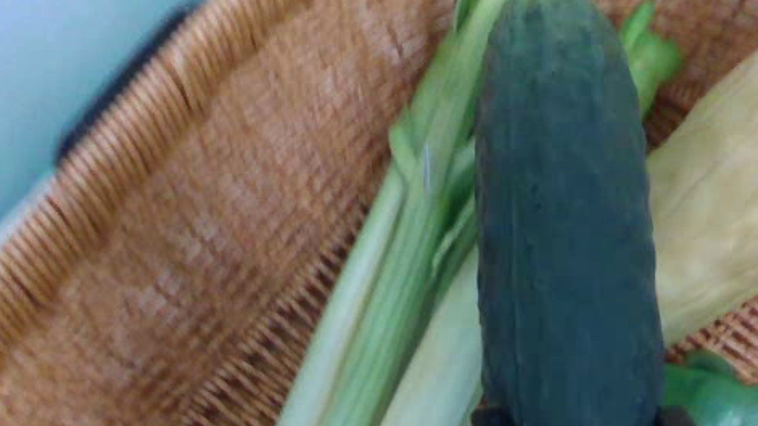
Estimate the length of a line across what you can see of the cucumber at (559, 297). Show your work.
Physical size ≈ 3.2 cm
Endpoints: (480, 303), (655, 292)
Size in the image = √((655 − 480)² + (303 − 292)²) = 175 px
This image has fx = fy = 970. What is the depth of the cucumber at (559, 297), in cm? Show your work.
Depth = focal length × physical size ÷ size in the image = 970 × 3.2 ÷ 175 = 17.7 cm
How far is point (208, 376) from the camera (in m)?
0.310
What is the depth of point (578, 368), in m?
0.166
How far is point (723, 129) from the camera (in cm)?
25.1
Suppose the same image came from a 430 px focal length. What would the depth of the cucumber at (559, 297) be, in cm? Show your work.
Depth = focal length × physical size ÷ size in the image = 430 × 3.2 ÷ 175 = 7.9 cm
